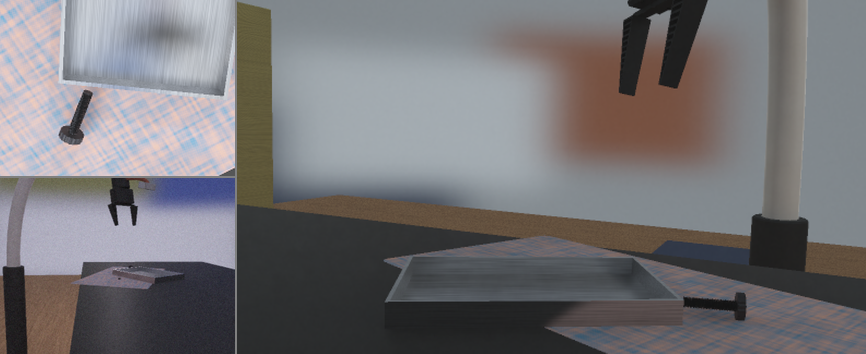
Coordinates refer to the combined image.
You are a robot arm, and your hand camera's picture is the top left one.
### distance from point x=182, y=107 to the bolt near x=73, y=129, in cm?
about 10.8 cm

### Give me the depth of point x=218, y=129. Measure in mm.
about 355 mm

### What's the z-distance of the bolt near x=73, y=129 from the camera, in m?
about 0.354 m

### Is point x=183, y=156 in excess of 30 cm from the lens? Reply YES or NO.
YES

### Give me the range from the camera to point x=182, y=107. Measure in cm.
about 35.1 cm

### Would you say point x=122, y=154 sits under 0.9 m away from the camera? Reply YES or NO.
YES

